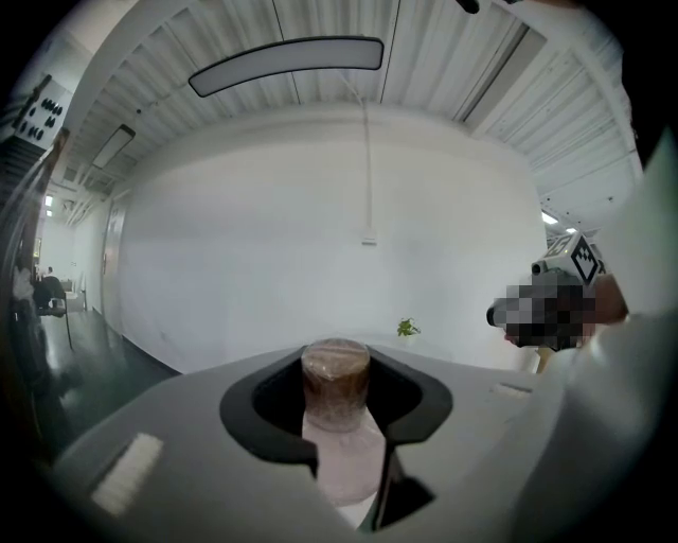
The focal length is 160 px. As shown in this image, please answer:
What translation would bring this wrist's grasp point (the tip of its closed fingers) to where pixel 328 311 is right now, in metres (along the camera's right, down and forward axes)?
(-0.060, 0.200, 0.845)

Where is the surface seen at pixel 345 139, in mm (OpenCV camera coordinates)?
(64, -999, 1024)

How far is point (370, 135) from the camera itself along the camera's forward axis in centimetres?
102.0

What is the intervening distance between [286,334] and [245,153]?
1464mm

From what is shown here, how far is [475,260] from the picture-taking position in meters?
0.935

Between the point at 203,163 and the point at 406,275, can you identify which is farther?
the point at 203,163

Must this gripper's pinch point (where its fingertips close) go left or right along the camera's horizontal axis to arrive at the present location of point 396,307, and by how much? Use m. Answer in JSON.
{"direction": "right", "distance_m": 0.359}

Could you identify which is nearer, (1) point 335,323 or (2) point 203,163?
(1) point 335,323

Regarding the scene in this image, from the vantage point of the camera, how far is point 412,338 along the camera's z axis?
2.456 ft

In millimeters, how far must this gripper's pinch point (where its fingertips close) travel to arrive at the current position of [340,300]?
857

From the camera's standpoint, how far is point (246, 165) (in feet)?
3.420

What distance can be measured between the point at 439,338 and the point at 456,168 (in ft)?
4.304

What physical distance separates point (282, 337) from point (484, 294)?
1.452 metres

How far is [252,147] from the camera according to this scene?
1.052 metres

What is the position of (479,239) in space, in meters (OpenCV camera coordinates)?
(1.048, -0.227, 0.943)

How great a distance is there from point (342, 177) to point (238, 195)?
30.73 inches

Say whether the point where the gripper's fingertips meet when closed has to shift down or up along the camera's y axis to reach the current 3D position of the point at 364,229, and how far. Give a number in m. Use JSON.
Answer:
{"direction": "up", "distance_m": 0.305}

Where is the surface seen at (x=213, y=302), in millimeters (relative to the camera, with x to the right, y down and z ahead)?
(-907, 242, 987)

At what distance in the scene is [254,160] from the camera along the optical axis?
3.419 feet

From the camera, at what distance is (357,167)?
3.300 feet

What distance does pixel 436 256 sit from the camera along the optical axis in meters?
0.950

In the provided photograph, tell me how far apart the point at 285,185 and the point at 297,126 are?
23.64 inches

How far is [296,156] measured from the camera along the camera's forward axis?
1.029 m

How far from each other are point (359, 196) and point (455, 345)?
121.1 centimetres
